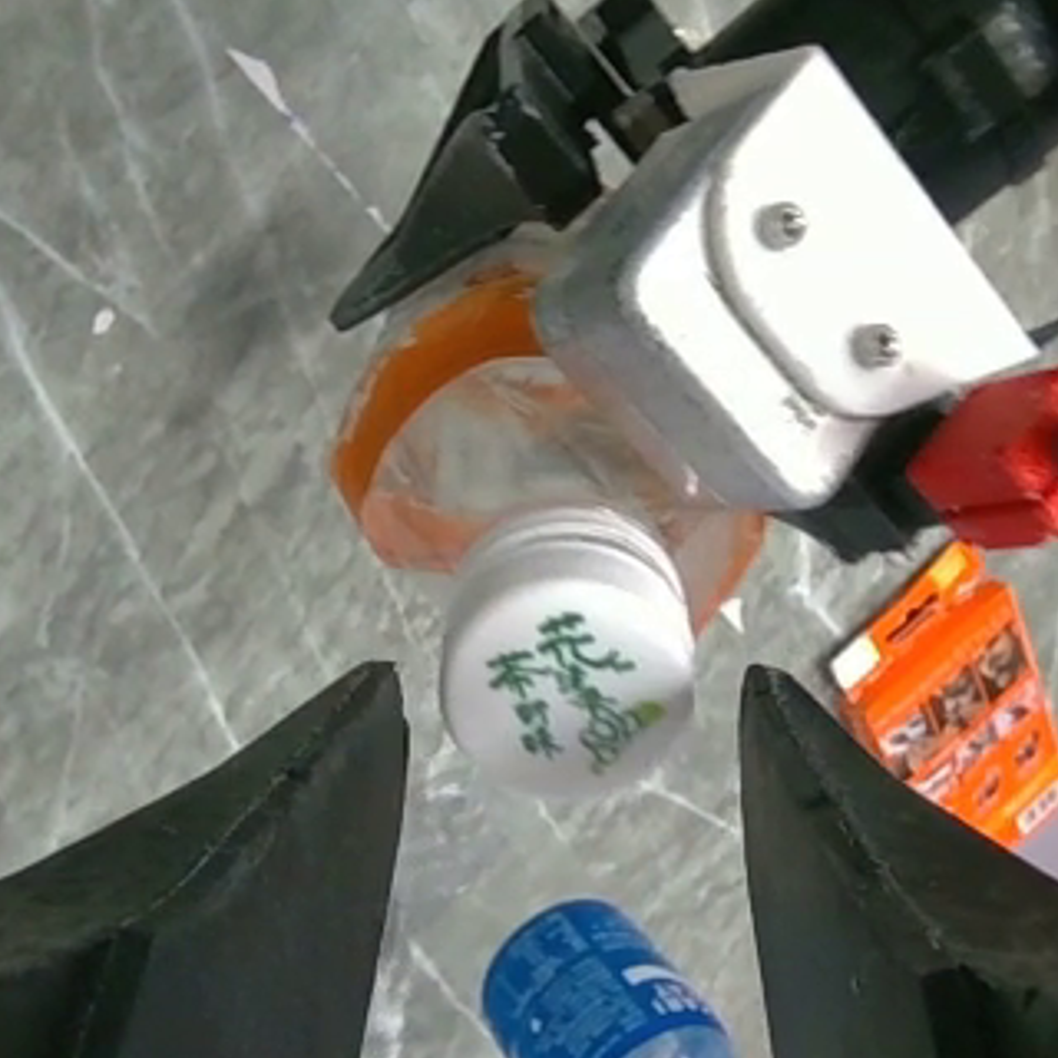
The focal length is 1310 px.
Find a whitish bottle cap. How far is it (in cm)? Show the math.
Location: (570, 643)
Edges: (567, 510), (567, 791)
Size in the image = 791 - 510 = 281 px
Physical size: about 3.3 cm
Distance = focal length * physical size / size in the image = 1310 * 3.3 / 281 = 15.4 cm
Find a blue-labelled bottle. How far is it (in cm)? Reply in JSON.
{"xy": [613, 1039], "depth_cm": 40.2}
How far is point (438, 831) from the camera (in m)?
0.54
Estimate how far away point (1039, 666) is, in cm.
72.0
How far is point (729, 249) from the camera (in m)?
0.15
